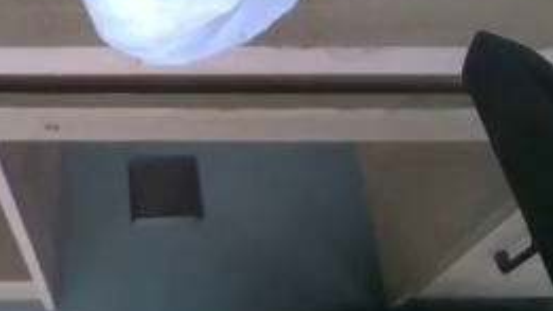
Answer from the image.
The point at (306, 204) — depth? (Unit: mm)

1162 millimetres.

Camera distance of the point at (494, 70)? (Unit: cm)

13.0 centimetres.

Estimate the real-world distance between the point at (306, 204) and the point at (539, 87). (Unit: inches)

41.2 inches.

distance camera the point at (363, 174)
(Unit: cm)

120.6 centimetres.

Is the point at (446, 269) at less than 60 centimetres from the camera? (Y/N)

N.

